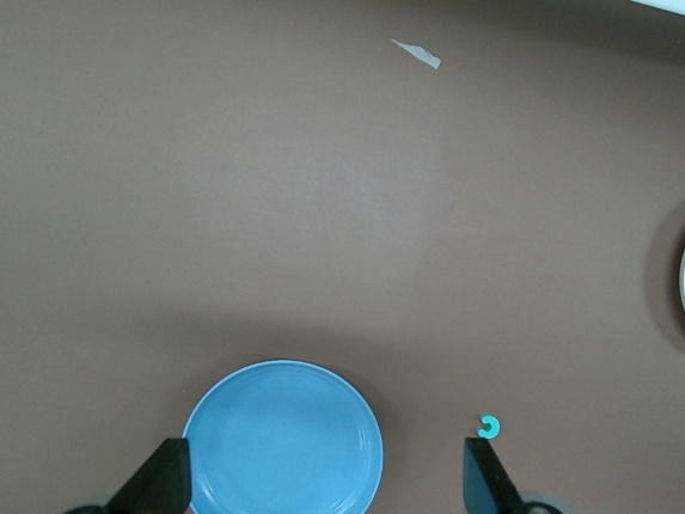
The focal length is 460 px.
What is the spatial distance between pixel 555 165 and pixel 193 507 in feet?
1.636

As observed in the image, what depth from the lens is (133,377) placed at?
0.464 m

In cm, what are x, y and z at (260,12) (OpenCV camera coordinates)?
(-8.0, -23.9, 46.1)

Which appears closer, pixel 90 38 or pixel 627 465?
pixel 90 38

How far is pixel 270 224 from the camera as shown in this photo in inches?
18.36

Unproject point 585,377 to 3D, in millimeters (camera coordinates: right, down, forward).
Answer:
(261, 129, 483)

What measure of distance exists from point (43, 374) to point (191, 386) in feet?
0.473

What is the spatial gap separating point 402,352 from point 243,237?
199mm

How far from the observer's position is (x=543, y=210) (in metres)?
0.477

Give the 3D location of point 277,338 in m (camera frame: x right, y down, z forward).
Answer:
(-0.065, 0.083, 0.469)

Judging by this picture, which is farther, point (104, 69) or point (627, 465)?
point (627, 465)

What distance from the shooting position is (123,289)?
1.514ft

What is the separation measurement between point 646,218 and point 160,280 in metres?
0.508

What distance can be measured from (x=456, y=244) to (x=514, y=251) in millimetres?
63

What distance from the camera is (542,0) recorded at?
0.473m

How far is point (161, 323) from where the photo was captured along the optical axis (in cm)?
46.4

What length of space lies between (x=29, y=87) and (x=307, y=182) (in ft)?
0.912

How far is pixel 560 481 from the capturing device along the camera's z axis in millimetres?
485

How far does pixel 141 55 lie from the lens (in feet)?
1.500

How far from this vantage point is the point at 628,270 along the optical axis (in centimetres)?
48.2

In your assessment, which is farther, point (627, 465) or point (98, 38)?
point (627, 465)
